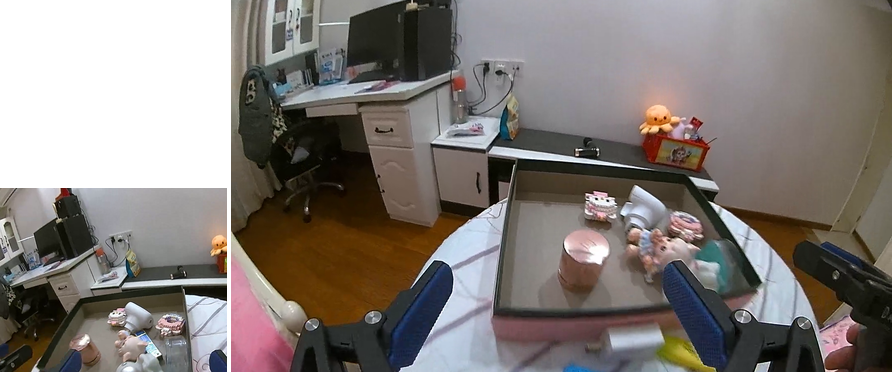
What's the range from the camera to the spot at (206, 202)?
Approximately 0.95 metres

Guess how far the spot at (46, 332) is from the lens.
Approximately 1.77 metres

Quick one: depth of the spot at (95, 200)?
Approximately 1.36 metres

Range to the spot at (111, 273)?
Approximately 1.48 metres

